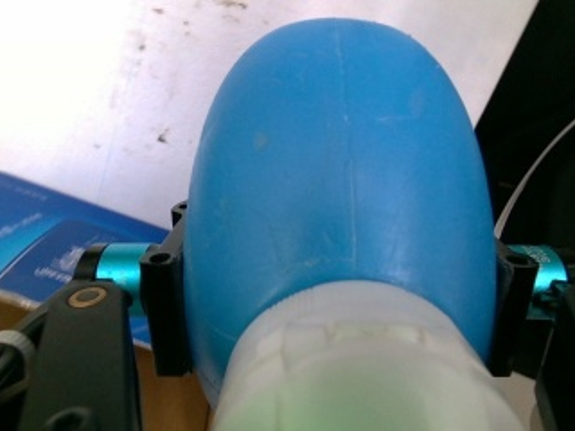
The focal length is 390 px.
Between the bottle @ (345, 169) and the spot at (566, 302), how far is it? 4.8 cm
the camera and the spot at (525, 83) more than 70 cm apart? no
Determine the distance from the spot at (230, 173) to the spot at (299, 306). 3.1 cm
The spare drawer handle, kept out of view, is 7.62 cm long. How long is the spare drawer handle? The spare drawer handle is 7.62 cm long.
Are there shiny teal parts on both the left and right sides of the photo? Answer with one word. Yes
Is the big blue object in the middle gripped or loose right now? Gripped between the jaws
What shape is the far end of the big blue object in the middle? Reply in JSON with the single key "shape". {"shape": "rounded"}
